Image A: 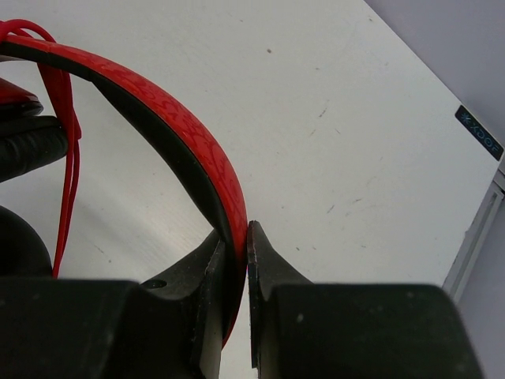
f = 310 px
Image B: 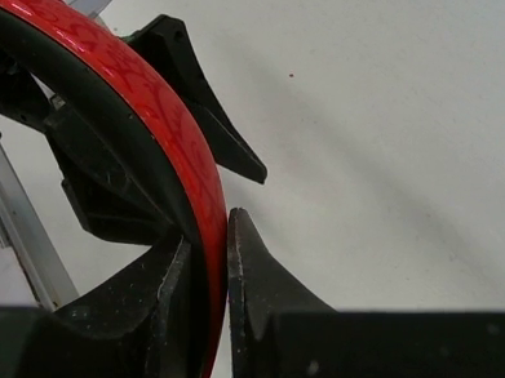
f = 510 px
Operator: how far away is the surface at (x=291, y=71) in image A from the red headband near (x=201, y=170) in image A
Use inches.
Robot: Approximately 14.1 inches.
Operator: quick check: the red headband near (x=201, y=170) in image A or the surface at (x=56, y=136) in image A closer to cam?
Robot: The red headband near (x=201, y=170) in image A is the nearer one.
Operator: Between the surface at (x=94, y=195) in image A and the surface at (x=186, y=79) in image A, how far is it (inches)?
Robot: Straight line: 6.8 inches.
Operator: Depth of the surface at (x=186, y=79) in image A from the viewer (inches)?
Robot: I'd say 14.7 inches.
